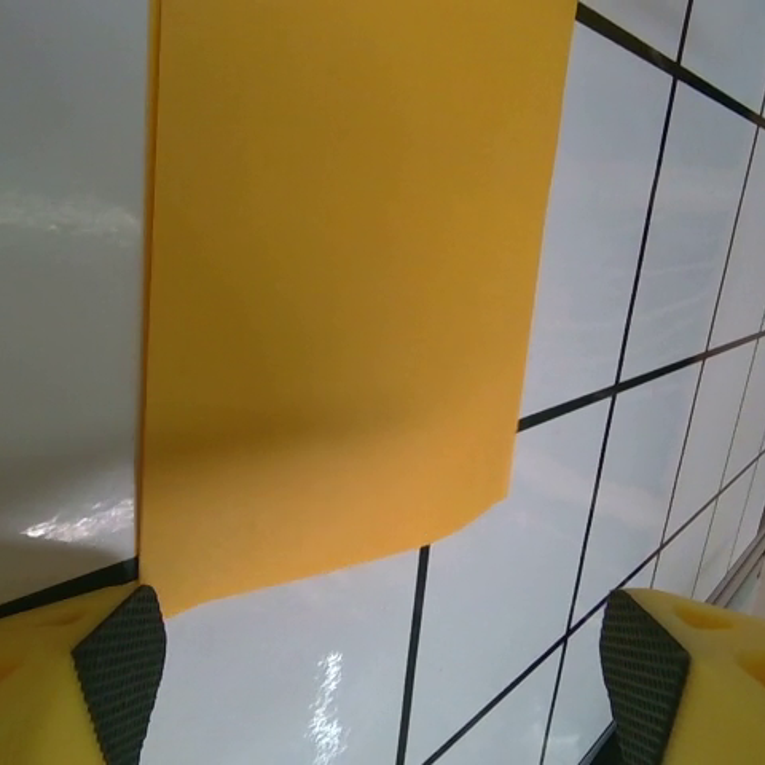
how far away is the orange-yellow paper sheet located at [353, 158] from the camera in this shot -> Around 105 mm.
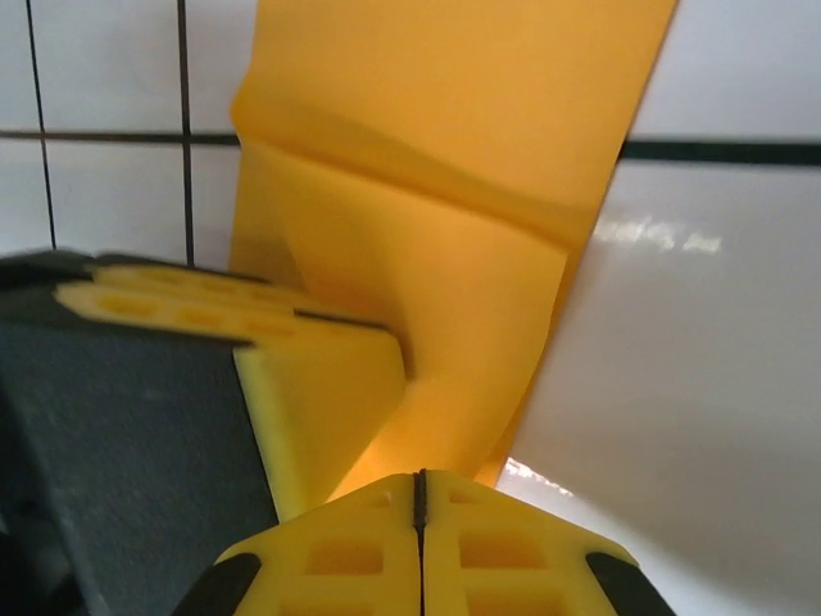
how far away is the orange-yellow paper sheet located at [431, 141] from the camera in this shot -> Around 102 mm.
